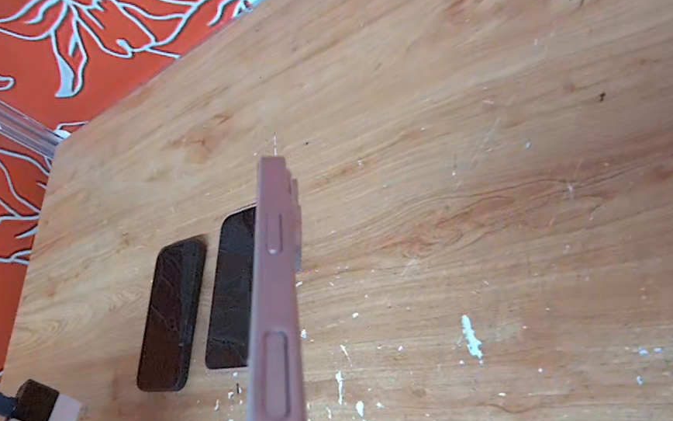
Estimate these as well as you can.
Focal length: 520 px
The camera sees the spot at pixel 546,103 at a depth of 0.381 meters.
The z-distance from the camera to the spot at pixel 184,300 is 0.513 meters.
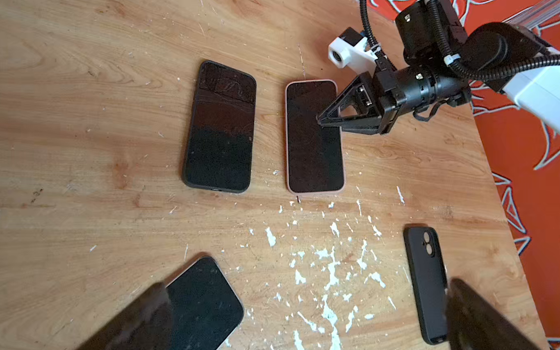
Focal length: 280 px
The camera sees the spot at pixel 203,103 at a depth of 0.323 meters.
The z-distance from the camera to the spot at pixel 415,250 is 0.440 meters.
